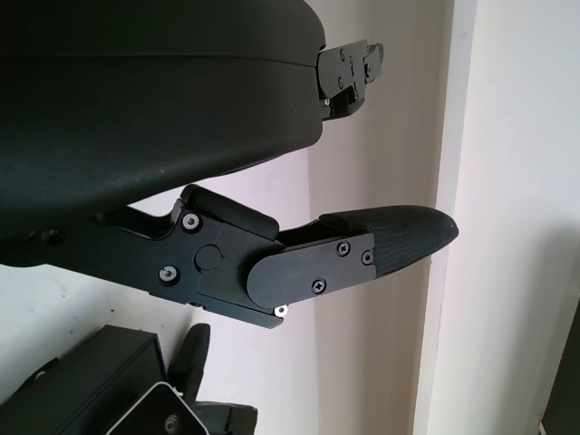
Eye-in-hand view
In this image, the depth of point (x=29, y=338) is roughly 13.3 cm.
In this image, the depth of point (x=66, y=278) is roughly 14.6 cm.
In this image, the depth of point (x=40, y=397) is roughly 12.4 cm.
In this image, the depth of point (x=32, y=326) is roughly 13.4 cm.
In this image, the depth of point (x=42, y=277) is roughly 13.6 cm.
